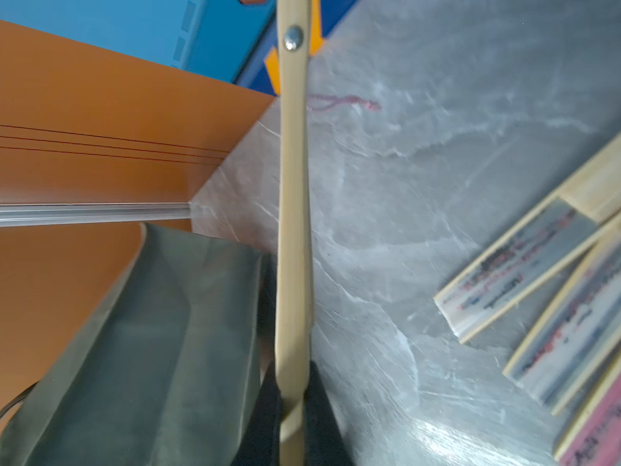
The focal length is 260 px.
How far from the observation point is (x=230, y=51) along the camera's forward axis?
12.64 inches

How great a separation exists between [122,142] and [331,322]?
464 mm

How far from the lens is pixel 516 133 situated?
0.603ft

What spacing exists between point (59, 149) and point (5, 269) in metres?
0.437

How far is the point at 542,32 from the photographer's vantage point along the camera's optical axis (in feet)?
0.559

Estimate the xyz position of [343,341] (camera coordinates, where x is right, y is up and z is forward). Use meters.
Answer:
(0.039, -0.123, 0.323)

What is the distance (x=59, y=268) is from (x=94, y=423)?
2.051 ft

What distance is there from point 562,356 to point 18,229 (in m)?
1.040

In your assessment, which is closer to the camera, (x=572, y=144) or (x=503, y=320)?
(x=572, y=144)

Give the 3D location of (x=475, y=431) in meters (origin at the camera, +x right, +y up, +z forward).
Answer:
(0.129, -0.146, 0.216)

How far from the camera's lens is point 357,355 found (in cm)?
30.7

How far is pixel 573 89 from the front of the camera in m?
0.162

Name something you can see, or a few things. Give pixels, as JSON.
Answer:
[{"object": "held fan", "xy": [293, 201]}]

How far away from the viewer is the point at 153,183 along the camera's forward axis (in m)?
0.643

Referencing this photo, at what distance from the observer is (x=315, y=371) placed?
8.9 cm

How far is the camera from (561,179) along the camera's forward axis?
170 mm

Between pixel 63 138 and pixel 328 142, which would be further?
pixel 63 138
